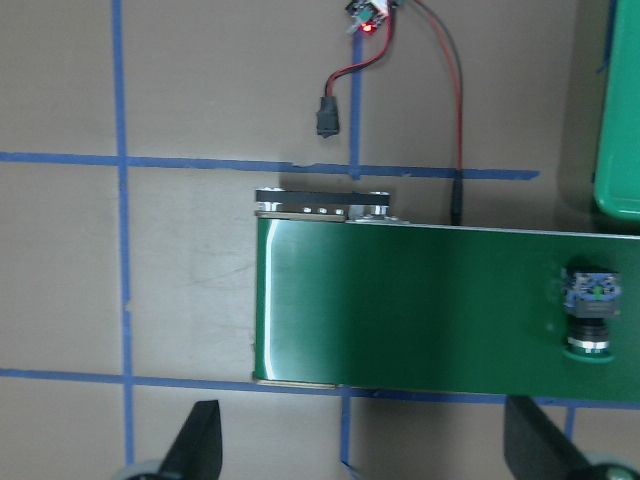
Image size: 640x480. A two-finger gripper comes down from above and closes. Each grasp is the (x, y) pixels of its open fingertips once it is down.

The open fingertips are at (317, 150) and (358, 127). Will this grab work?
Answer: No

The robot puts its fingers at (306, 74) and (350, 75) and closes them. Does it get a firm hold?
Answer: No

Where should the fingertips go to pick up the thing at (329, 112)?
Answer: [[307, 117], [350, 117]]

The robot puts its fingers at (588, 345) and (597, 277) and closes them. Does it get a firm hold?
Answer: No

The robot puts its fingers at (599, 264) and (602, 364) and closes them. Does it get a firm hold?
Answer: Yes

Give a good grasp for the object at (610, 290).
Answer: [[557, 312], [628, 311]]

